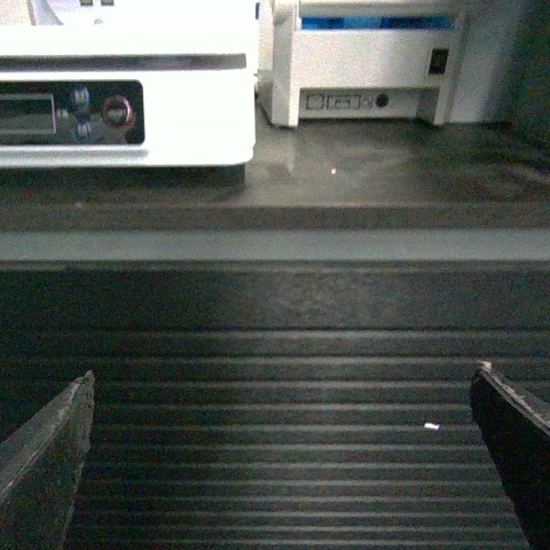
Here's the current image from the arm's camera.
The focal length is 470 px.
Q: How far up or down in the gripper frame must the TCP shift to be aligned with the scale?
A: 0.027 m up
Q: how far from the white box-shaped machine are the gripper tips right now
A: about 0.406 m
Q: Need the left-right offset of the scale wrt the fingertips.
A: 0.094 m left
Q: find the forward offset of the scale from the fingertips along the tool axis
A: about 0.203 m
